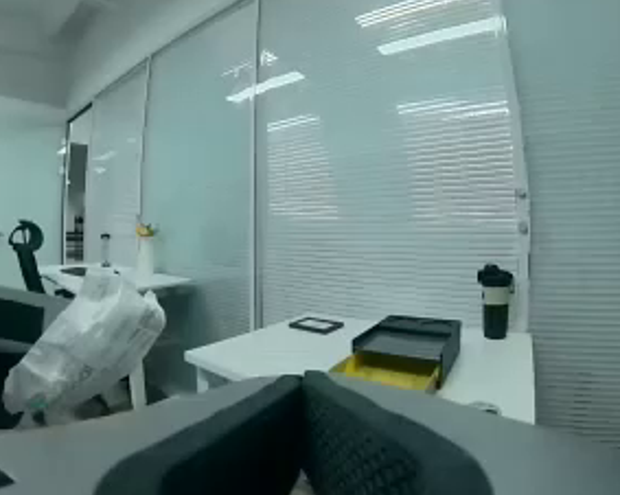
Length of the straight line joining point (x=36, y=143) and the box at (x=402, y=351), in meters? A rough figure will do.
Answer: 4.1
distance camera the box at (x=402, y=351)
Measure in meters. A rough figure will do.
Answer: 0.7
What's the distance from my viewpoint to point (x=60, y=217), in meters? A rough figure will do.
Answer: 3.2
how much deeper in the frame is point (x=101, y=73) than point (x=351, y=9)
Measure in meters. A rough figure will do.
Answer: 1.4
